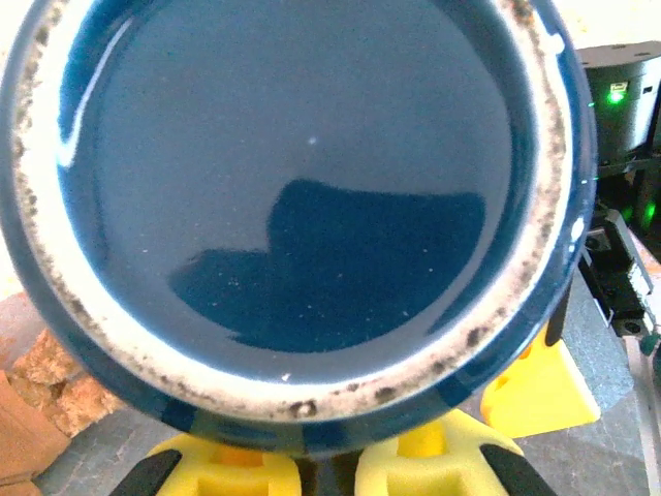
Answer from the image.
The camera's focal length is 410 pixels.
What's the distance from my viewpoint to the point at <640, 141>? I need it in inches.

8.3in

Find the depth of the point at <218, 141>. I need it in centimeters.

6.1cm

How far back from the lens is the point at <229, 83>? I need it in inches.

2.4in

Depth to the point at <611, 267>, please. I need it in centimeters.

17.4cm

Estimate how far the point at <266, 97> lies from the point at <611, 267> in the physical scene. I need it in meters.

0.177m

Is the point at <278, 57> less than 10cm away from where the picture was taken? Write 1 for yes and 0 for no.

1

